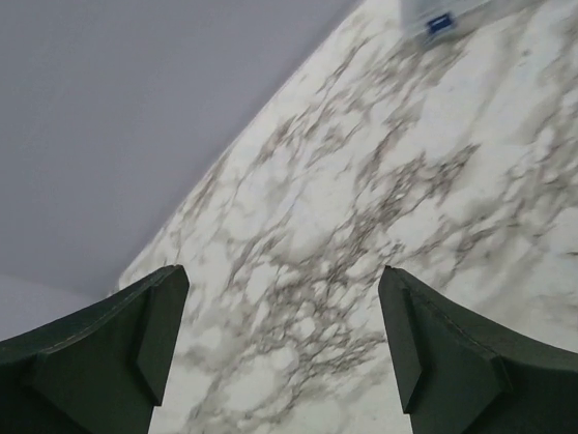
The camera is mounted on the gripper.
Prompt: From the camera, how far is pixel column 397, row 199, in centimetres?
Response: I'd estimate 42.7 cm.

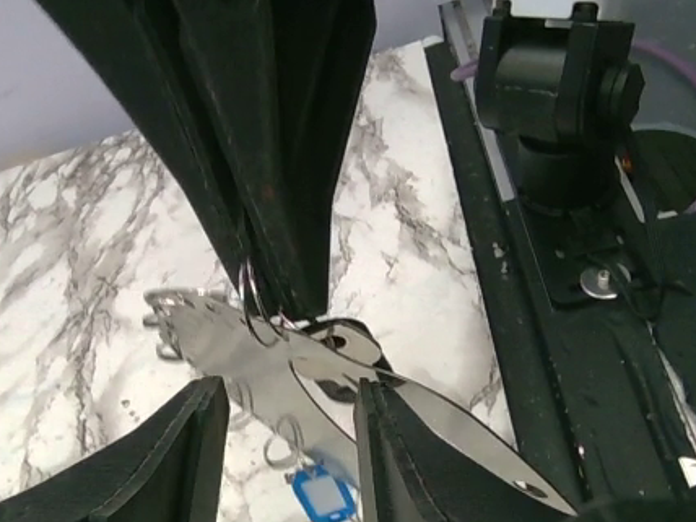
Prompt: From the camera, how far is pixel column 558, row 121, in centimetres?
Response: I'd estimate 37.3 cm.

